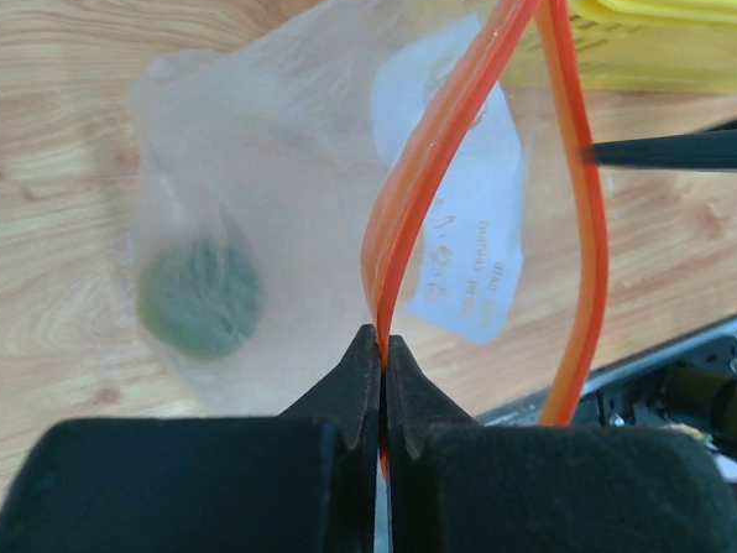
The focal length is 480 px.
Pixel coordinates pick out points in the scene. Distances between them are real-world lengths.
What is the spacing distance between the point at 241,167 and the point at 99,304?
0.135 meters

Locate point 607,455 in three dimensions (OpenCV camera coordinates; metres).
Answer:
(0.017, 0.013, 0.033)

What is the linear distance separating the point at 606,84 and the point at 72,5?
40.7cm

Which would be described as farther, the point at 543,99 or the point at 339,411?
the point at 543,99

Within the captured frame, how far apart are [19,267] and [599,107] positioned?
48.8 centimetres

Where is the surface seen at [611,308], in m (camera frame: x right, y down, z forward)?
(0.245, 0.032, 0.477)

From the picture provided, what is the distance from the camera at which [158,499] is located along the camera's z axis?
3.1 centimetres

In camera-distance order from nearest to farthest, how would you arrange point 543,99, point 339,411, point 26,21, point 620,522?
1. point 620,522
2. point 339,411
3. point 26,21
4. point 543,99

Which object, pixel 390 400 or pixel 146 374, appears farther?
pixel 146 374

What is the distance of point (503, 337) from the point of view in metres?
0.438

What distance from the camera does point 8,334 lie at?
318mm

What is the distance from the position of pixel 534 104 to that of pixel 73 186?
14.47 inches

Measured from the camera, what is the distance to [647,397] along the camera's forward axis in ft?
1.621

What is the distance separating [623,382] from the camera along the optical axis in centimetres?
48.4

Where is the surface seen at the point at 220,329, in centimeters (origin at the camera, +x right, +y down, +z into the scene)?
(-10.9, 3.9, 35.9)

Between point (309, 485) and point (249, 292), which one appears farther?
point (249, 292)

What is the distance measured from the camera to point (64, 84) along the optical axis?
1.032 feet

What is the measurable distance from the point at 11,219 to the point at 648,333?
56.3 cm

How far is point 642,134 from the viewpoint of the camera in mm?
468

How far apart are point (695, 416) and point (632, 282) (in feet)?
0.464

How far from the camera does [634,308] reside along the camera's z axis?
0.486m

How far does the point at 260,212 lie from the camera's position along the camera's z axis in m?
0.352

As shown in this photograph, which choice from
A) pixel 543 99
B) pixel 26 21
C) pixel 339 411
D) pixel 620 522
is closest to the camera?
pixel 620 522
